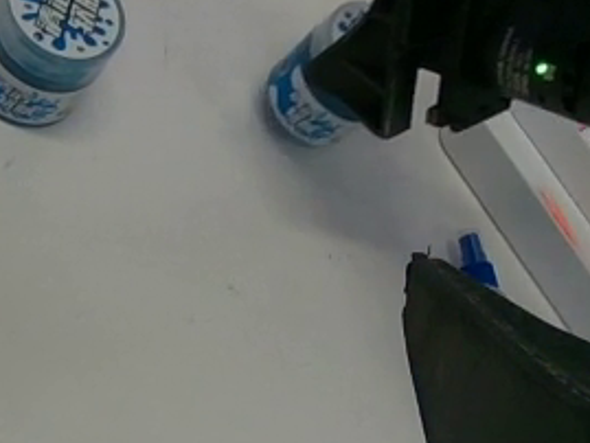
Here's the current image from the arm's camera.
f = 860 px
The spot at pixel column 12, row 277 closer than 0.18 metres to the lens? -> no
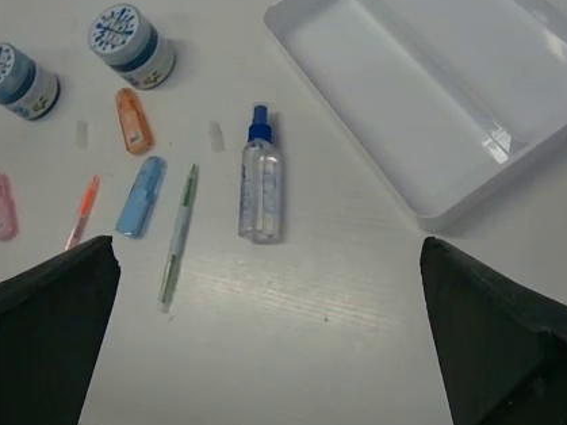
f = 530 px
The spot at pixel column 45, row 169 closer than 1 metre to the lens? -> yes
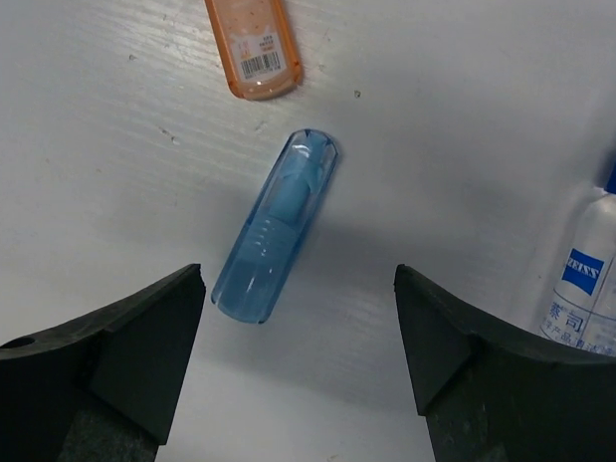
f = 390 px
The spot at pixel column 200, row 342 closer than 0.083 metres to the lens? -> no
